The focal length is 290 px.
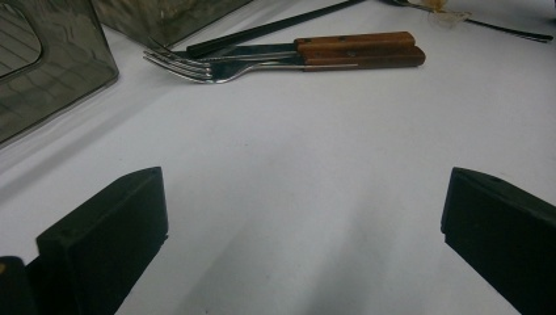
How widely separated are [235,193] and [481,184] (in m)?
0.104

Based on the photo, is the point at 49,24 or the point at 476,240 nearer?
the point at 476,240

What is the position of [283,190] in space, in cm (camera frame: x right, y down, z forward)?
(0.3, 1.7, 14.8)

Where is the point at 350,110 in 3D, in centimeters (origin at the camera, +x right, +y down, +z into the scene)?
(4.8, -3.1, 19.0)

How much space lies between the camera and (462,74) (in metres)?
0.229

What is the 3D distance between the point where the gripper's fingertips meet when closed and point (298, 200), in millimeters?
35

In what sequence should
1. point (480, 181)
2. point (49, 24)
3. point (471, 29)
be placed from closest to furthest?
point (480, 181), point (49, 24), point (471, 29)

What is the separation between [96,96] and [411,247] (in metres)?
0.198

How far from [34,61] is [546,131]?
311mm

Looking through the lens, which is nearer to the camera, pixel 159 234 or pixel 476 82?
pixel 159 234

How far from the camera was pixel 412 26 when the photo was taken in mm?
270

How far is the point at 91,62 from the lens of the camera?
165mm

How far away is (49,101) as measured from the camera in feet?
0.509

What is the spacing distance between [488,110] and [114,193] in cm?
23.8

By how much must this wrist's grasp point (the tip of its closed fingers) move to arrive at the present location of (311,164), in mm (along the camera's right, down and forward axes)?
(9, -3, 46)

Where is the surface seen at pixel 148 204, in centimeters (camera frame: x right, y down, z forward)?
(-3.3, 1.2, 7.3)

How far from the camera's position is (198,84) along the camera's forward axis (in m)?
0.192

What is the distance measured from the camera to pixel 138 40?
0.689ft

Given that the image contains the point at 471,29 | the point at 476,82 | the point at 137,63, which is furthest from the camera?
the point at 471,29

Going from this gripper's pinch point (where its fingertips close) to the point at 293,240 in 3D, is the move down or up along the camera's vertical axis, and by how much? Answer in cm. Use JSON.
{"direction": "down", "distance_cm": 3.1}

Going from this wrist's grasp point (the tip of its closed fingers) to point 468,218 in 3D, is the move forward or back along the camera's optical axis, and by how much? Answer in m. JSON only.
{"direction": "back", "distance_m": 0.041}

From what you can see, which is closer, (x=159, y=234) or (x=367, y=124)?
(x=159, y=234)

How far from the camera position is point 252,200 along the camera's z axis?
14.3 centimetres

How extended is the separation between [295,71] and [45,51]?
0.483 feet

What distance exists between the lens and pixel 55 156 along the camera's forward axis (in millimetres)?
147

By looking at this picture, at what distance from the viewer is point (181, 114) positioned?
0.569 feet

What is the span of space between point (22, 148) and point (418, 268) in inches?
8.14
